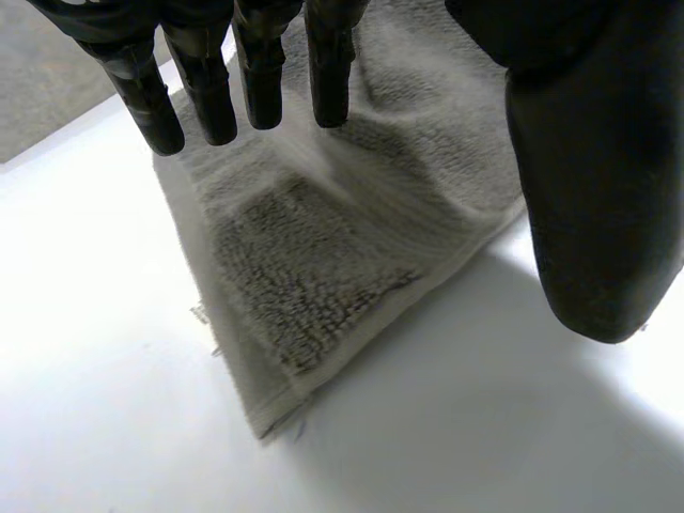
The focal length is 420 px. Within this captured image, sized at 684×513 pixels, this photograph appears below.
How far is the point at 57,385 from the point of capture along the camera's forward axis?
0.586ft

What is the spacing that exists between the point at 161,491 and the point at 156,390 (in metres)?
0.037

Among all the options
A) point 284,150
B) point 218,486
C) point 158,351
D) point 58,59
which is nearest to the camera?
point 218,486

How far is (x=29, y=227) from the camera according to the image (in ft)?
1.164

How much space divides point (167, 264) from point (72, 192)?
235 millimetres

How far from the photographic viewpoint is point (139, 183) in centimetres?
33.1

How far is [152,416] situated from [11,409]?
0.272 ft

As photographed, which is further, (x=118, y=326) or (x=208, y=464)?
(x=118, y=326)

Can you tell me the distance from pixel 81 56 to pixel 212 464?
26.45 inches

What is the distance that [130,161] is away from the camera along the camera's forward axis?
379 mm

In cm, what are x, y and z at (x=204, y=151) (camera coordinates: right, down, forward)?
(-9.0, -7.1, 27.2)

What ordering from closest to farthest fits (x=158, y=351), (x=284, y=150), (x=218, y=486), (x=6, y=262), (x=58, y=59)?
(x=218, y=486) → (x=158, y=351) → (x=284, y=150) → (x=6, y=262) → (x=58, y=59)

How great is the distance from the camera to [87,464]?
146mm

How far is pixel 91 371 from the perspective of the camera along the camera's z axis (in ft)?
0.578

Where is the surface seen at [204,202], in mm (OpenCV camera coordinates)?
(-71, -30, 216)

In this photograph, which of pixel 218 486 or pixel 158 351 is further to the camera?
pixel 158 351

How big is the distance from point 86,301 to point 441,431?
0.620 ft

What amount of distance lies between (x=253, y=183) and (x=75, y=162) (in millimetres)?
349

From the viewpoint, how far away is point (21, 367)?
19.7cm

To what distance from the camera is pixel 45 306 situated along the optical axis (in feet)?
0.733

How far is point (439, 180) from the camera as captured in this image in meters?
0.151

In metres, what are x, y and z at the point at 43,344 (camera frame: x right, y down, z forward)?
(-0.146, 0.041, 0.202)

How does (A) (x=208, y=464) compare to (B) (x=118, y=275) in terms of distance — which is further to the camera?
(B) (x=118, y=275)
